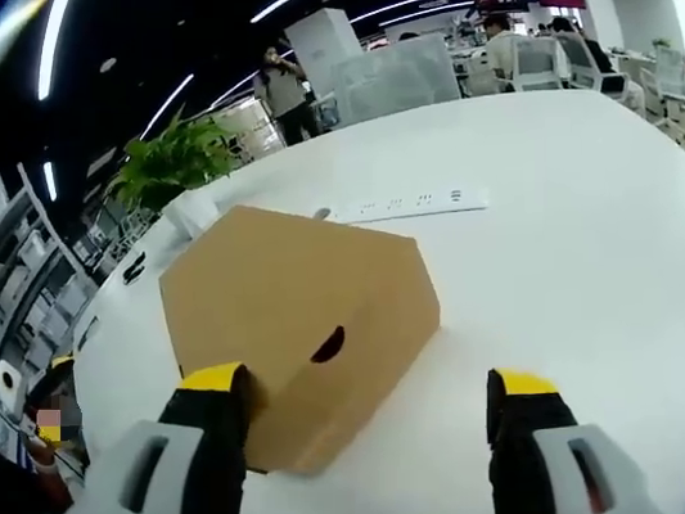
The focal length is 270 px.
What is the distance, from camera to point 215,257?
25.1 centimetres

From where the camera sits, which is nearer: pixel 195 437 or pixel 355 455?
pixel 195 437

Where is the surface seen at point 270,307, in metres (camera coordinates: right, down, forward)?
(-0.042, 0.030, 0.152)

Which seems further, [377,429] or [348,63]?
[348,63]

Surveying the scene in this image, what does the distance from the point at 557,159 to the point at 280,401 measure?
0.433 metres

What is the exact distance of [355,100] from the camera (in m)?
0.928

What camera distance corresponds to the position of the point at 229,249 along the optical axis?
9.70 inches

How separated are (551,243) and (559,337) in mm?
102

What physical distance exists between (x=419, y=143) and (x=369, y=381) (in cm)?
48.9

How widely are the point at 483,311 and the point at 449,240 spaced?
0.097 metres

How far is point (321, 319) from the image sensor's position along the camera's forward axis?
0.131 meters

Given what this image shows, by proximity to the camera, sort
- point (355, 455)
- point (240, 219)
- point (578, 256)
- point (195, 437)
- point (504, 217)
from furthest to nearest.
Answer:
1. point (240, 219)
2. point (504, 217)
3. point (578, 256)
4. point (355, 455)
5. point (195, 437)

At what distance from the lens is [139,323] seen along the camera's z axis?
0.462 m

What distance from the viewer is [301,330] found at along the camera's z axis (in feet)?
0.426

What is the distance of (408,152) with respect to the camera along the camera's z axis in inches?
19.22

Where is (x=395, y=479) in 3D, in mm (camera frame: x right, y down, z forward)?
(32, 145, 128)

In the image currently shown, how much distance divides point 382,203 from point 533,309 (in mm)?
259

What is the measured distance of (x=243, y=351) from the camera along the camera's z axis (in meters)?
0.131

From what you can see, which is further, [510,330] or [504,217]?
[504,217]

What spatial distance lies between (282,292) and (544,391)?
0.144 m

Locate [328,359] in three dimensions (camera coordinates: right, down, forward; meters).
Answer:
(-0.007, 0.049, 0.122)

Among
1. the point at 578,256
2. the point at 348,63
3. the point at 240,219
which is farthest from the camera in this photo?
the point at 348,63

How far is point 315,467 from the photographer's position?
0.139m
